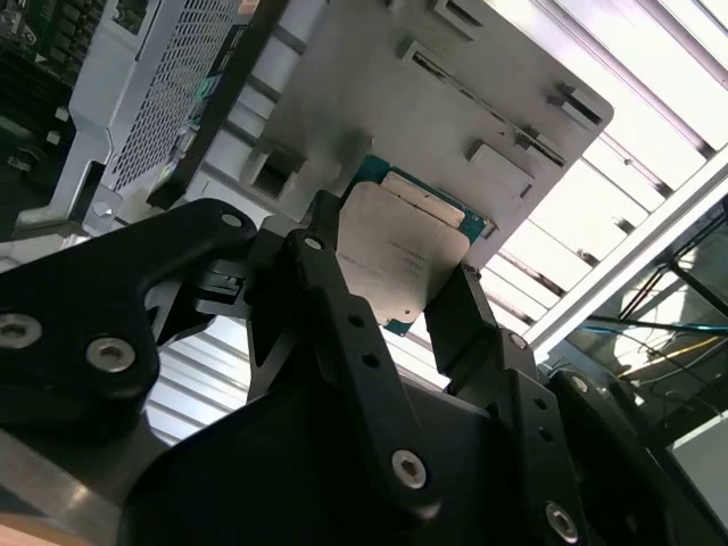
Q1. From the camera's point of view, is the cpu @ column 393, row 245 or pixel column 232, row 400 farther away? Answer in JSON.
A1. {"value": "pixel column 232, row 400"}

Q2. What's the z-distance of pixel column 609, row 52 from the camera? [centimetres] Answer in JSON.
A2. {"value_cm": 32}

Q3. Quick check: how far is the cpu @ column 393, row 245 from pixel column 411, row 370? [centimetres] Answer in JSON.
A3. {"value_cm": 34}

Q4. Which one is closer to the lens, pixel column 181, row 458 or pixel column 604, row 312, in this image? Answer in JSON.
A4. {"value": "pixel column 181, row 458"}

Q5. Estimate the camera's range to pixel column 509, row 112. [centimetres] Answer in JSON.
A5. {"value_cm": 33}

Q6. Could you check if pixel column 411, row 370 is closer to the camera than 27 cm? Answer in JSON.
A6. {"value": false}

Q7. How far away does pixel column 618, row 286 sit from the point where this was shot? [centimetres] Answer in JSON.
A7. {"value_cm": 41}

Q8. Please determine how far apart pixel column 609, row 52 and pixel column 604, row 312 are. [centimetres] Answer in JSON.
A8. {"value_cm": 123}

